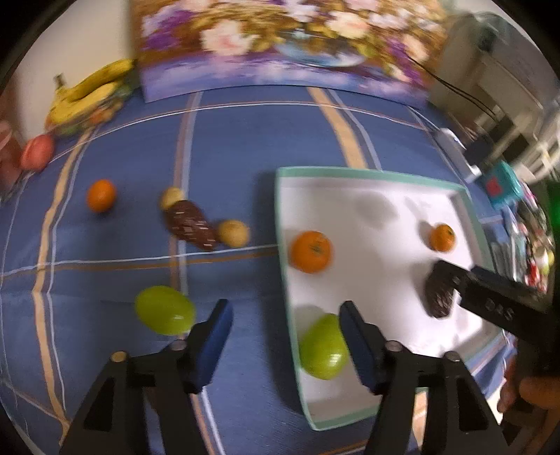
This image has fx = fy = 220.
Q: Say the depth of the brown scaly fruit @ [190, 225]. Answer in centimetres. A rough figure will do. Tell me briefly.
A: Somewhere near 17 centimetres.
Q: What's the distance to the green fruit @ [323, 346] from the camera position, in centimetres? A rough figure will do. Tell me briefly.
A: Approximately 14 centimetres.
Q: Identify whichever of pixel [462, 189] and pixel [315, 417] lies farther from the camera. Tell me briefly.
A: Pixel [462, 189] is further away.
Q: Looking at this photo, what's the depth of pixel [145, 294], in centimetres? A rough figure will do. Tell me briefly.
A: Pixel [145, 294] sits about 14 centimetres away.
